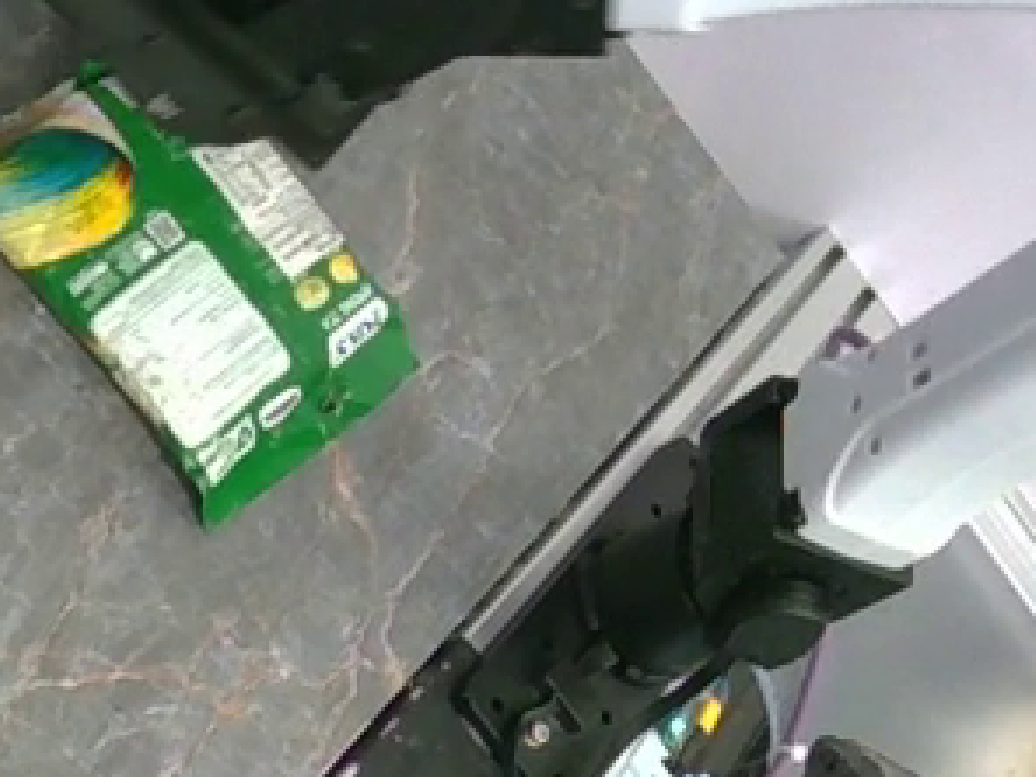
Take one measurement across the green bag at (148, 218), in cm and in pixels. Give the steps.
True span ≈ 16.1 cm
Edge pixels: (51, 95), (326, 444)
Span in pixels = √((326 - 51)² + (444 - 95)²) = 444 px
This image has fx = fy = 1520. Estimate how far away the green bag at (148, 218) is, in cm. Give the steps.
Depth = focal length · true span / span in pixels = 1520 · 16.1 / 444 = 55.1 cm
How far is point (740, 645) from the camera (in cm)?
56.7
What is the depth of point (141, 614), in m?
0.529
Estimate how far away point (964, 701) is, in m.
0.781
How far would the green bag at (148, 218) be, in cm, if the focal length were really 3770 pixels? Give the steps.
Depth = focal length · true span / span in pixels = 3770 · 16.1 / 444 = 136.7 cm
